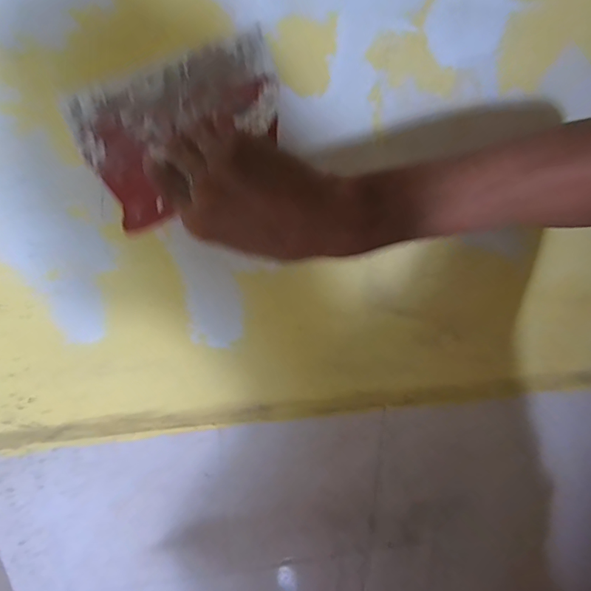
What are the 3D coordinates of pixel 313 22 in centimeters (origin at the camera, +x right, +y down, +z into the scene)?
(1.5, -23.0, 37.1)

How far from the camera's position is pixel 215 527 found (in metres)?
0.577

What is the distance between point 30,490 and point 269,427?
0.274 m

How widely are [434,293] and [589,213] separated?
218 mm

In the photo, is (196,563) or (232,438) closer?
(232,438)

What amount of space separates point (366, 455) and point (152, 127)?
1.490ft

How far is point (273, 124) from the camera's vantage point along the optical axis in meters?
0.349

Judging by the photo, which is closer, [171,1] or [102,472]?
[171,1]

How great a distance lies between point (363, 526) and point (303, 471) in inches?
5.43

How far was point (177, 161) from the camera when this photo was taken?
0.342 m

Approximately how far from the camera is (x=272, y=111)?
0.352m

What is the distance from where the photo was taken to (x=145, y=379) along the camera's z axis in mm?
468

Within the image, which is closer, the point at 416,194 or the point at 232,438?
the point at 416,194

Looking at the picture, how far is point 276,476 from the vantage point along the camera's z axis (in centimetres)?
56.2

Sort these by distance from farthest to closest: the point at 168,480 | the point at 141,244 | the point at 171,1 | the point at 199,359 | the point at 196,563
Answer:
1. the point at 196,563
2. the point at 168,480
3. the point at 199,359
4. the point at 141,244
5. the point at 171,1

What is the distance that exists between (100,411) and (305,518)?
1.029ft

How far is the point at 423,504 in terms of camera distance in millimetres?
620

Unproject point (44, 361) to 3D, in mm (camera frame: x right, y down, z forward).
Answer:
(-253, 67, 443)

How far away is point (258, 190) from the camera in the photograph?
27.6cm

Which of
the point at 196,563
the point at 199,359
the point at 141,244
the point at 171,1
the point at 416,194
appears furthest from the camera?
the point at 196,563

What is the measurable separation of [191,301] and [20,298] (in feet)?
0.512

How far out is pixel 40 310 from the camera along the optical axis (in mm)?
419

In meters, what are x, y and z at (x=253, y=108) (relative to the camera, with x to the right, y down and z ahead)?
(-0.034, -0.150, 0.352)
